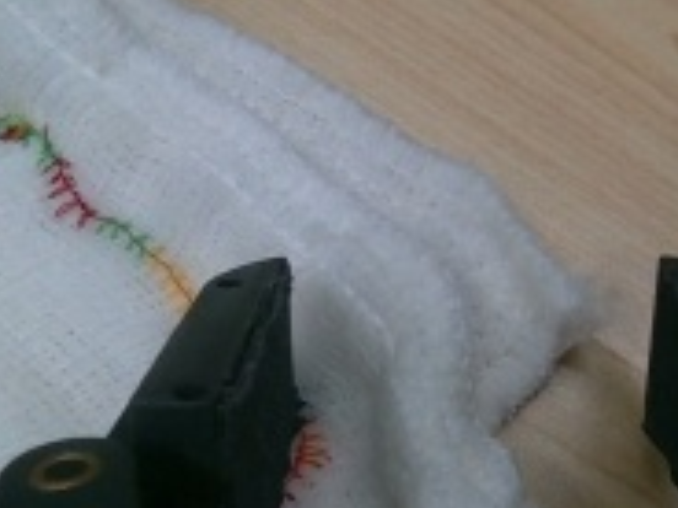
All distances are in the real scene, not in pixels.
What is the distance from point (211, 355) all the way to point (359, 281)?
0.087 feet

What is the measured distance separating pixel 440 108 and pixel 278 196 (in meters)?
0.044

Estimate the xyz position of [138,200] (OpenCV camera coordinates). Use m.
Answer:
(-0.025, -0.007, 0.105)

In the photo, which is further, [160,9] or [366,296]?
[160,9]

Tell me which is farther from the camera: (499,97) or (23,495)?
(499,97)

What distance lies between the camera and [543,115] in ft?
0.430

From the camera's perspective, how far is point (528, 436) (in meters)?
0.108

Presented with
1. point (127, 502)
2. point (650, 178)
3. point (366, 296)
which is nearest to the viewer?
point (127, 502)

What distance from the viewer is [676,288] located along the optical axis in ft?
0.270

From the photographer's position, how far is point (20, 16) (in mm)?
119

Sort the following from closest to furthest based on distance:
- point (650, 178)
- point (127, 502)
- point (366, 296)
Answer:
1. point (127, 502)
2. point (366, 296)
3. point (650, 178)

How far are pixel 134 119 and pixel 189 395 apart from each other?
0.175ft

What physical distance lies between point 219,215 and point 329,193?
0.55 inches

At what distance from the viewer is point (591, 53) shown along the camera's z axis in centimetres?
13.6

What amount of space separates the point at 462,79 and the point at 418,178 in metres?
0.037

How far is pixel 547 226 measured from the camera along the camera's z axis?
12.2cm

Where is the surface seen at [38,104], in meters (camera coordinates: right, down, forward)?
(-0.041, -0.021, 0.115)

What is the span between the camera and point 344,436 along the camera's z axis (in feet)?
0.302

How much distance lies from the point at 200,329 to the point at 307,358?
21 mm

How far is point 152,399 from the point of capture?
6.7 centimetres

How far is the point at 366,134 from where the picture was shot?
0.367 ft

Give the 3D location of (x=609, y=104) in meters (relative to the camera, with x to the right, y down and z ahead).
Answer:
(0.045, -0.025, 0.131)
